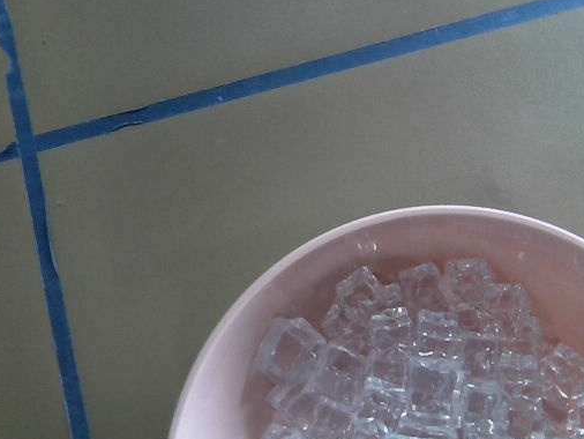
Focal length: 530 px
How far into the scene is the spot at <511, 294>, counting from the camera?
Answer:
24.5cm
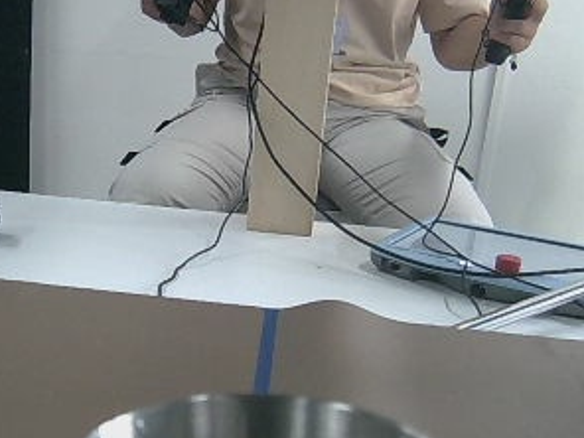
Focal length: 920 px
How far into the scene is the spot at <429, 137>, counting from the camera?
Answer:
165.3cm
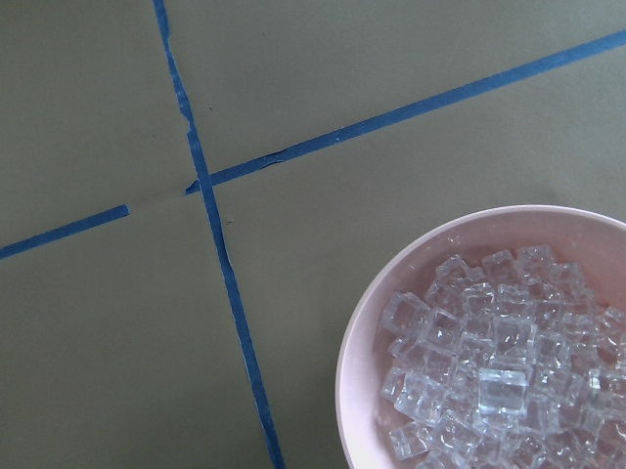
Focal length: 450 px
How far into the scene is the spot at <600, 183>, counting from the camera?
Answer:
31.9cm
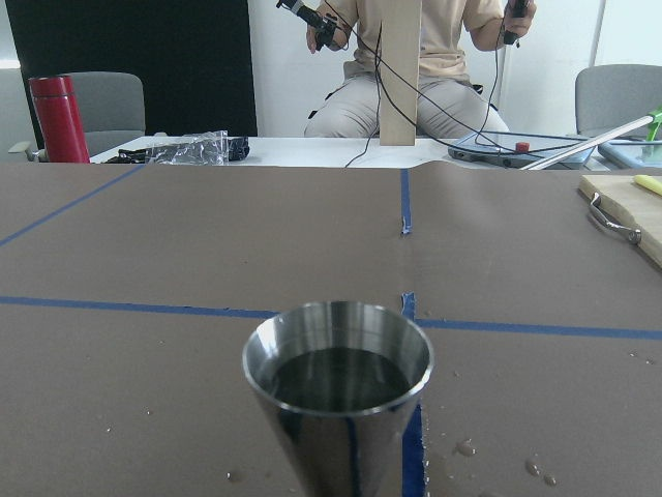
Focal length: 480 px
How far into the scene is the spot at <121, 415>, counting from the camera?
Answer:
26.3cm
